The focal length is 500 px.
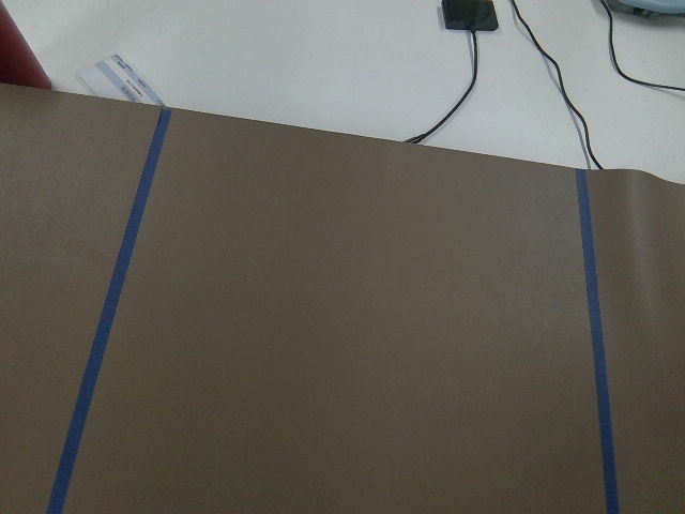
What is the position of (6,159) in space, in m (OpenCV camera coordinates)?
(-0.288, -0.086, 0.424)

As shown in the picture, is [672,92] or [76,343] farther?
[672,92]

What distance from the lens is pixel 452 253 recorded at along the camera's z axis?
0.44 meters

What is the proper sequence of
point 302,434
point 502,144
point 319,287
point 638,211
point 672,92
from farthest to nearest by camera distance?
point 672,92
point 502,144
point 638,211
point 319,287
point 302,434

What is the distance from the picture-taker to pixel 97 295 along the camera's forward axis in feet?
1.28

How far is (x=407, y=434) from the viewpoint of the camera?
380mm

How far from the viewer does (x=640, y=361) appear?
42.2 centimetres

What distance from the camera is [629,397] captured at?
1.344 feet

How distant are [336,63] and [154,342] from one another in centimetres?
42.7

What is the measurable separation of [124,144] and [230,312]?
0.18 m

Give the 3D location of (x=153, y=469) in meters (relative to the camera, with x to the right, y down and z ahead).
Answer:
(-0.134, 0.149, 0.352)

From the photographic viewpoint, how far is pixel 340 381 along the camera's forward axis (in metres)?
0.39

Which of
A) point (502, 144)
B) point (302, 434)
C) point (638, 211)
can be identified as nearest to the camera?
point (302, 434)

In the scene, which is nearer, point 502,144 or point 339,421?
point 339,421

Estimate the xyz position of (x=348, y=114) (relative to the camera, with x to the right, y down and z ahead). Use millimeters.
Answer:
(7, -178, 609)

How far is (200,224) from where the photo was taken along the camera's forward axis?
1.387 ft

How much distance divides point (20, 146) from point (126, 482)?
297 mm

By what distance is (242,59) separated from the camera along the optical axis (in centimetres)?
62.1

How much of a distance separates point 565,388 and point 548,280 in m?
0.09

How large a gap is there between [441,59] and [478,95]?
0.07 m

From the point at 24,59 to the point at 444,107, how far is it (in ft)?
1.55

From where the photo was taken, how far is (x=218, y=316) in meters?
0.40

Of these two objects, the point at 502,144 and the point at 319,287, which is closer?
the point at 319,287
